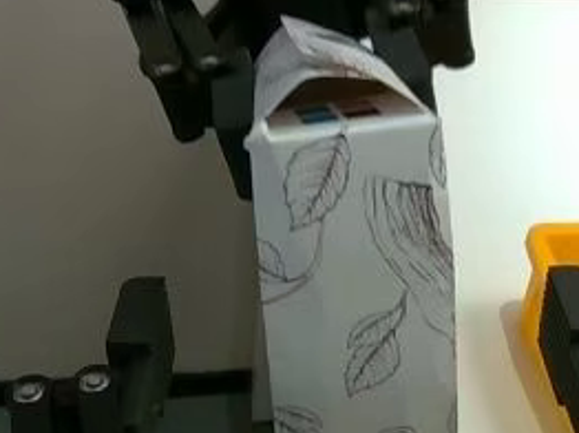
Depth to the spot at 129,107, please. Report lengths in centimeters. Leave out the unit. 102.8
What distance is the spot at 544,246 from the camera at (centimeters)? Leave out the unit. 57.3
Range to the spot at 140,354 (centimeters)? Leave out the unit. 16.9
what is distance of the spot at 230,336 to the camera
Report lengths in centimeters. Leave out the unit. 130.6
